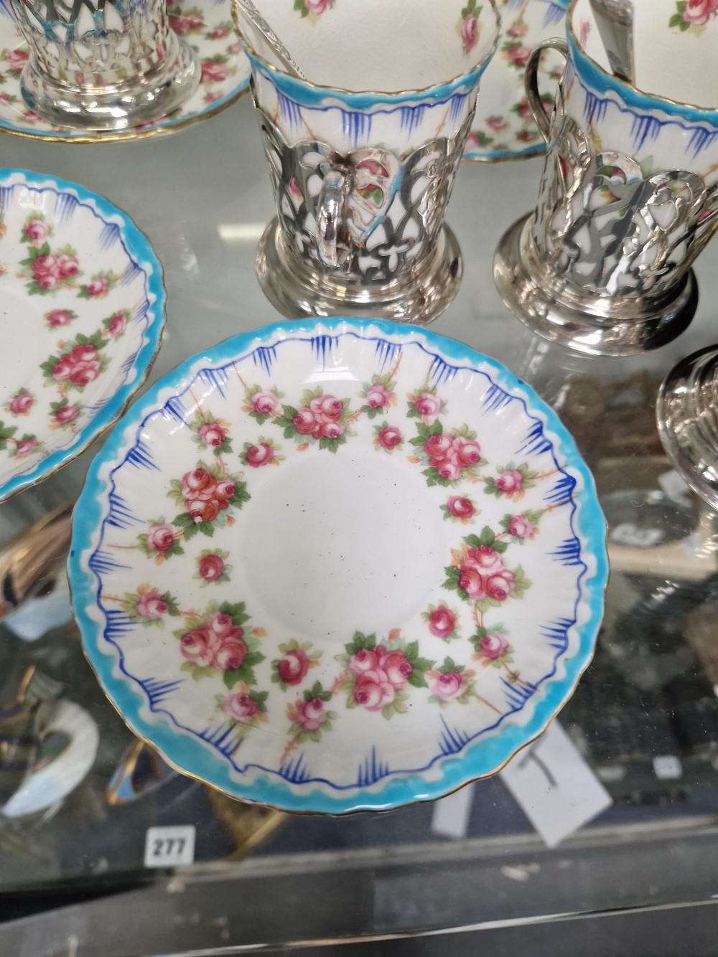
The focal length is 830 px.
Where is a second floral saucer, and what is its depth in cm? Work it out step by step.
Position in the image: (337, 564)
Edge pixels: (69, 567), (605, 560)
Apparent span = √((605 − 69)² + (567 − 560)²) = 536 px
True span ≈ 12.6 cm
Depth = focal length × true span / apparent span = 830 × 12.6 / 536 = 19.5 cm
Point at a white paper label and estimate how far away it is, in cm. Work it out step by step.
Position in the image: (556, 785)
Edge pixels: (534, 742), (576, 828)
Apparent span = √((576 − 534)² + (828 − 742)²) = 96 px
True span ≈ 2.2 cm
Depth = focal length × true span / apparent span = 830 × 2.2 / 96 = 19.0 cm
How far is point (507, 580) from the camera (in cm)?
19.6
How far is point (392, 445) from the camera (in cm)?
21.6
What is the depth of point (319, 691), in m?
0.184
